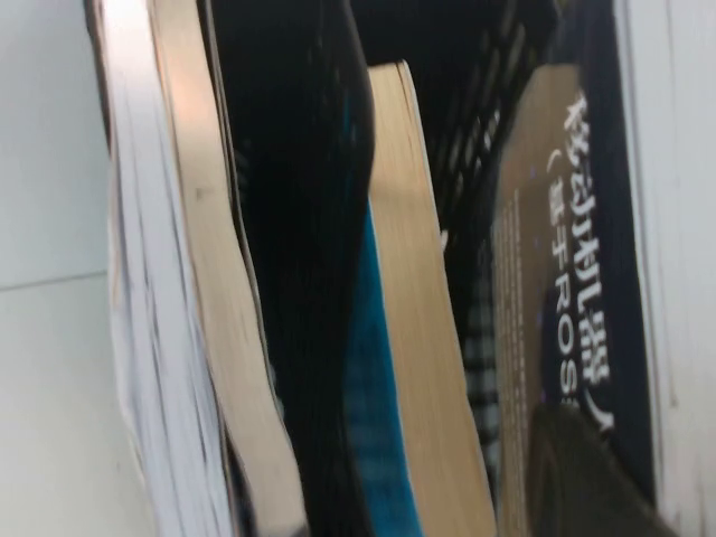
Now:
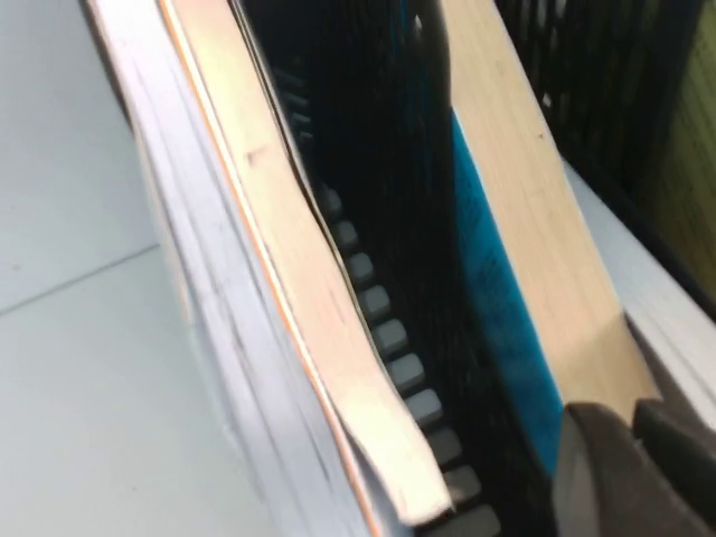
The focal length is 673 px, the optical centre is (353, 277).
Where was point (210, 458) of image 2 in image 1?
[54, 509]
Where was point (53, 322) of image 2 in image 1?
out of view
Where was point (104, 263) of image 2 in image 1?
[0, 292]
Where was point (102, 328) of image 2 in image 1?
out of view
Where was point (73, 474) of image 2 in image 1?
out of view
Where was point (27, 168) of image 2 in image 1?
out of view
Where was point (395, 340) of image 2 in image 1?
hidden
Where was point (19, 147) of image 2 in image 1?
out of view
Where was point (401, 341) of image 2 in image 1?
hidden
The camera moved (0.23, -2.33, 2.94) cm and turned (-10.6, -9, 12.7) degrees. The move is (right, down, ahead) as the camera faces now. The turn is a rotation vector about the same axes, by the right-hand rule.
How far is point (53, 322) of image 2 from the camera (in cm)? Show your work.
In image 1: out of view, so can't triangulate
Depth ≈ 43.9 cm
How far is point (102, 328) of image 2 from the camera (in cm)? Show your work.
In image 1: out of view, so can't triangulate
Depth ≈ 43.9 cm
